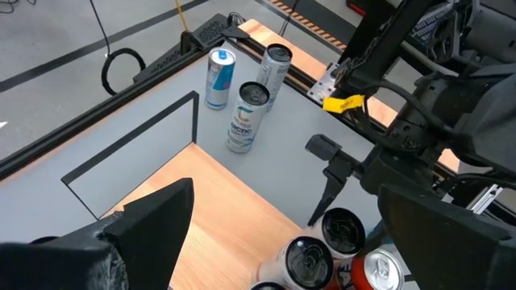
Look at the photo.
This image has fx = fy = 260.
Question: Should a gripper that must stay clear of the red can @ (369, 272) avoid moving right from the silver-grey can @ (276, 60), as seen by the camera?
Answer: Yes

Question: Which way, left or right, should the view swing so the shot moves off the red can @ (369, 272) and onto the silver-grey can @ (276, 60)?
Answer: Left

